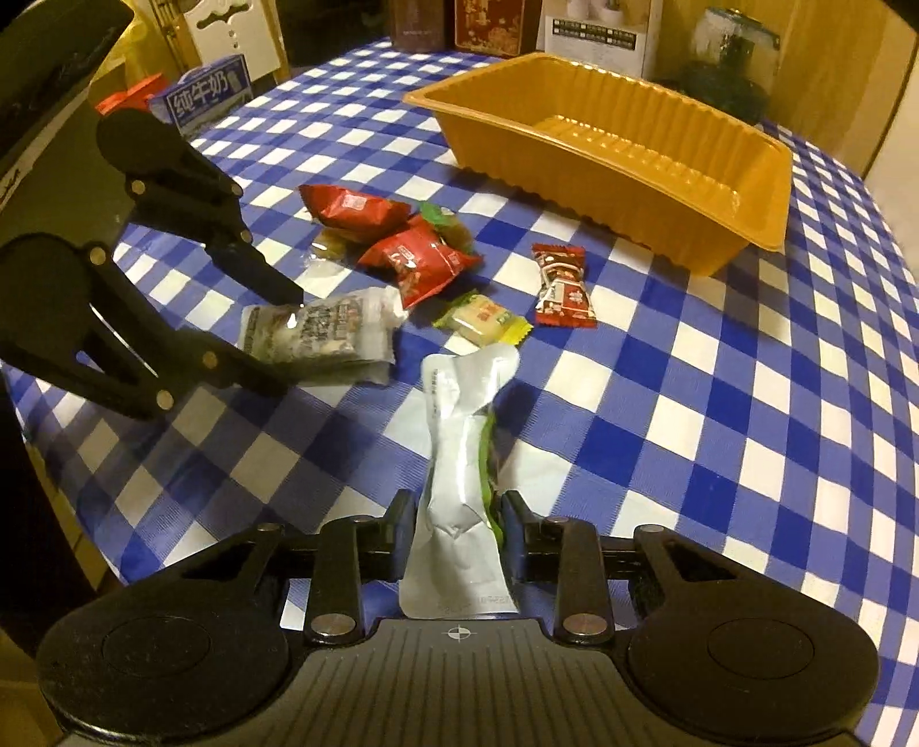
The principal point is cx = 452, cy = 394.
I need the 3D location of the brown bar in the camera's coordinate frame (x right, y up, z backward). What is it in m? (0.056, 0.058, -0.220)
Find the yellow candy in the camera frame (x right, y up, z backward) and report its coordinates in m. (0.012, 0.037, -0.209)
What translation vector, in m, points from the camera to the silver pouch? Axes: x right, y up, z backward. (0.001, -0.017, -0.144)
